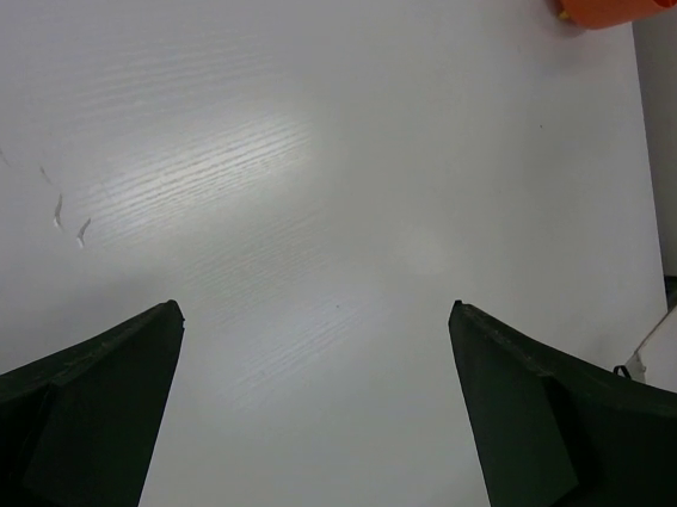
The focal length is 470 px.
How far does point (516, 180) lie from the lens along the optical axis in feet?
1.691

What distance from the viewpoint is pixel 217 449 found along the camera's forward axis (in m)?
0.333

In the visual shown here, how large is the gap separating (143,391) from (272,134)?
0.255m

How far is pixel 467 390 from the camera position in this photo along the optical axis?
0.436 ft

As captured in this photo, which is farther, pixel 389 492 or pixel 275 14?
pixel 389 492

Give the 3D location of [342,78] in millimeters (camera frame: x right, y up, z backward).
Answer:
(3, 141, -375)

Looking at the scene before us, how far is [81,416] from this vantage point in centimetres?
9.1

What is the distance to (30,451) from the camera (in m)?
0.076

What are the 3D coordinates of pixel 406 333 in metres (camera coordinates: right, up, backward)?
(0.063, -0.074, -0.434)

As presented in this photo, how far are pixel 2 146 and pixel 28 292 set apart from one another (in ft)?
0.269

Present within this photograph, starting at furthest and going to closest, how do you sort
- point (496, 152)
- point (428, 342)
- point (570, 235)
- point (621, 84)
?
point (621, 84) → point (570, 235) → point (496, 152) → point (428, 342)

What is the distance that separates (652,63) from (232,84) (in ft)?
2.234

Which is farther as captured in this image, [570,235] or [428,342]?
[570,235]

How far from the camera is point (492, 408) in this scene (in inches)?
4.44

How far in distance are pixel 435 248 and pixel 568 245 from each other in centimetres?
24.0

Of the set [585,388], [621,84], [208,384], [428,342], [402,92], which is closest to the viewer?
[585,388]

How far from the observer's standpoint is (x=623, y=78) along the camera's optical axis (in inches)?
25.33

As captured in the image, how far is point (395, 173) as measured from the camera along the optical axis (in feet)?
1.358

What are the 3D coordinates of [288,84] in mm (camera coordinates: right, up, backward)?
(-37, 126, -349)

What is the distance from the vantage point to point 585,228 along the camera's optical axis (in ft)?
1.990

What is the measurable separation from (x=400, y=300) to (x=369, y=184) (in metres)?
0.109

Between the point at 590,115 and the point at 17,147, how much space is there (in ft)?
2.026
